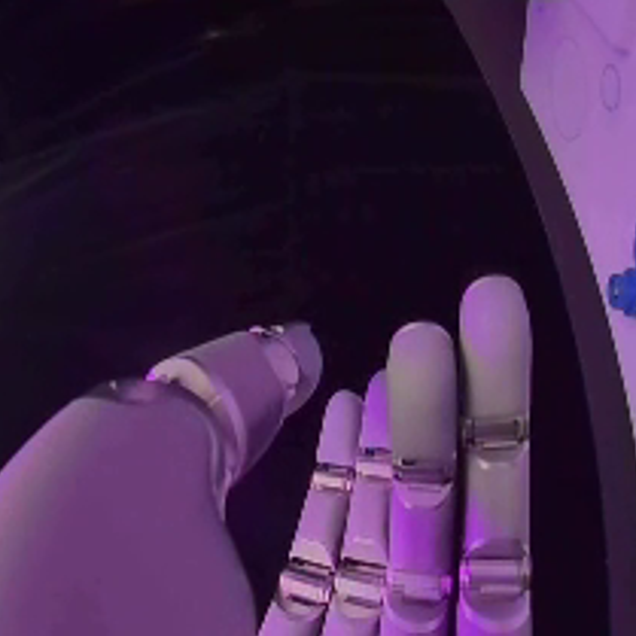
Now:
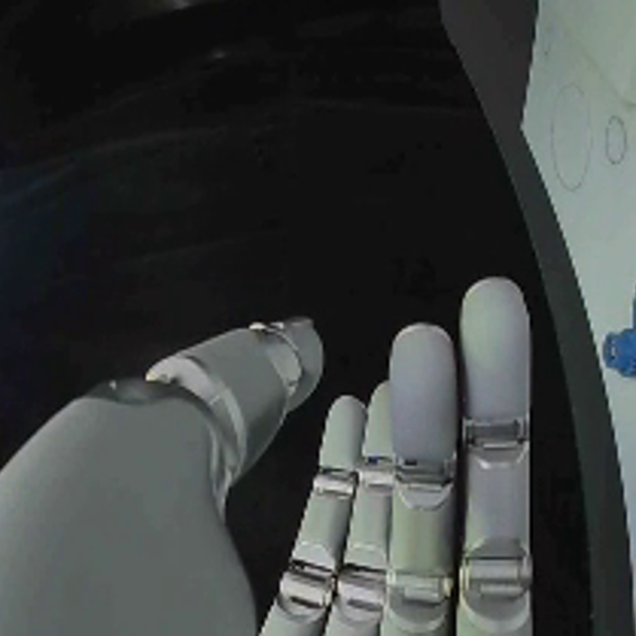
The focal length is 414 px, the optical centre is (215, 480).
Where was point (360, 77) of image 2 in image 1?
[357, 49]
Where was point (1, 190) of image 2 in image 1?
[1, 182]
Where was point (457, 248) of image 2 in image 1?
[460, 212]
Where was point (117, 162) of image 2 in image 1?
[116, 147]
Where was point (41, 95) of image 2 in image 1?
[37, 87]
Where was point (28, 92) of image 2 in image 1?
[25, 84]
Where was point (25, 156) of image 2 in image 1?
[24, 148]
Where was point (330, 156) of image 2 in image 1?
[329, 128]
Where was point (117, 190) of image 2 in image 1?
[117, 174]
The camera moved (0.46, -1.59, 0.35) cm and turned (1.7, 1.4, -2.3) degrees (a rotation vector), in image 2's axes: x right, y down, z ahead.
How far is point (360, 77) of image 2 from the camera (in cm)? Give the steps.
In image 1: (357, 49)
Lens distortion: too large to triangulate
Depth by eye ~ 89.6 cm
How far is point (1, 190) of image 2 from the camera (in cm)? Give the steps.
In image 1: (1, 182)
Lens distortion: too large to triangulate
Depth by eye ~ 133.5 cm
